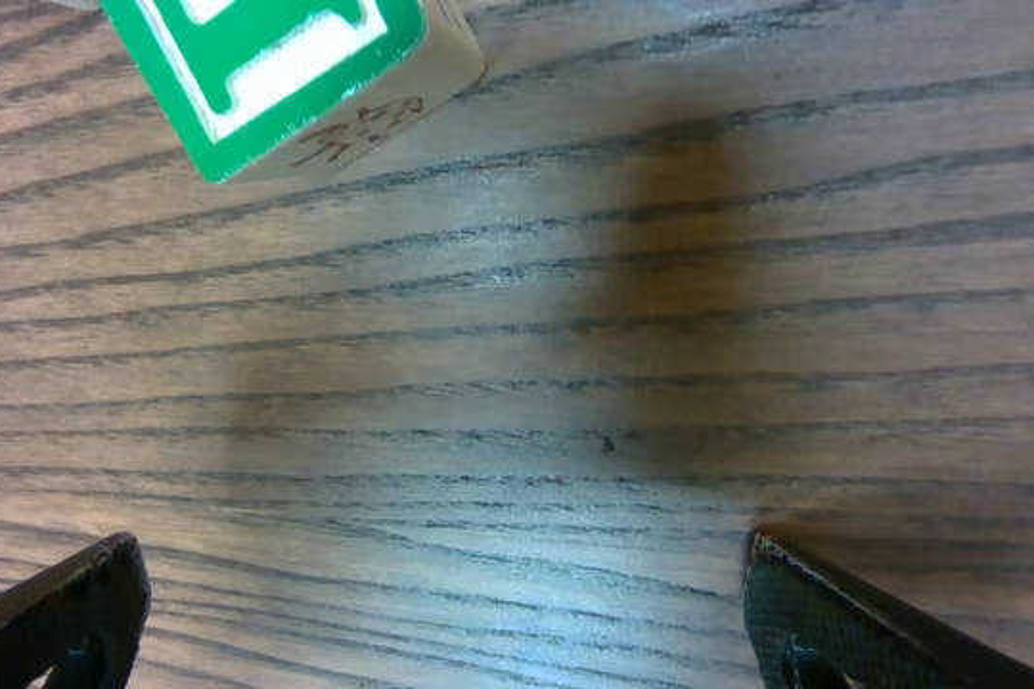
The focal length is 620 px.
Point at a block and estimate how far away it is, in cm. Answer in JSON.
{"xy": [292, 79], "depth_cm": 6.3}
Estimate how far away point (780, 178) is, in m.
0.082
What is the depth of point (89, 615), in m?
0.080
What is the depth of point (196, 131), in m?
0.066
